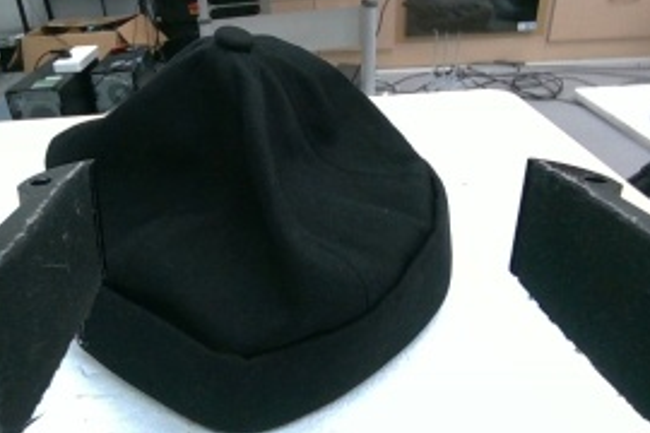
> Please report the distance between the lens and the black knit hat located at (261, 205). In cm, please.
Around 18.4 centimetres.
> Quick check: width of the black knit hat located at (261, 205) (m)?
Approximately 0.169 metres.
